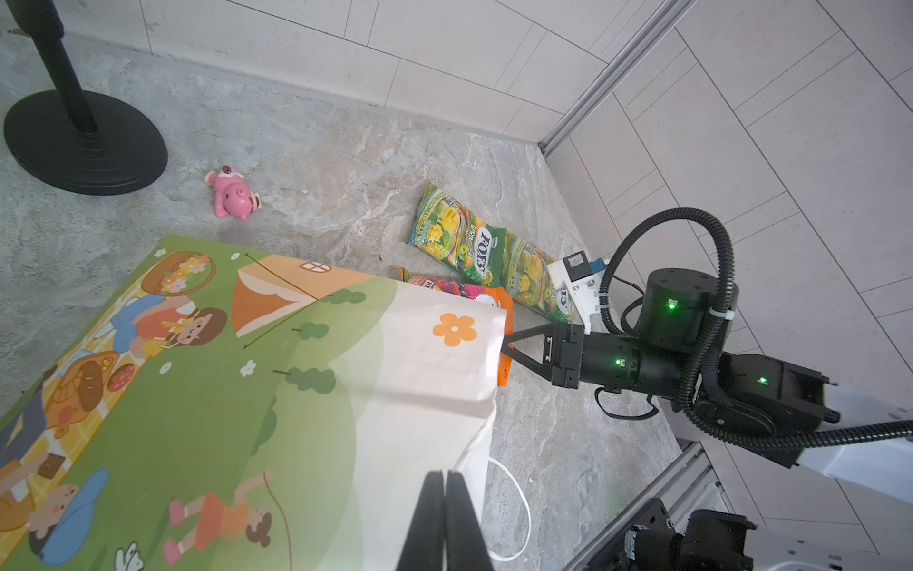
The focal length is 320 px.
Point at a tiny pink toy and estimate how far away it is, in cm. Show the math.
Pixel: (236, 199)
Opposite edges: (214, 201), (248, 187)
Size in pixels = sqrt((248 - 214)**2 + (201 - 187)**2) = 37 px
Actual size ~ 4.1 cm
Distance = focal length * actual size / size in pixels = 320 * 4.1 / 37 = 35.5 cm
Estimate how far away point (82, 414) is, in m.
0.186
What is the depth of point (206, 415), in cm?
17.6
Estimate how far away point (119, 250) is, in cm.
30.9
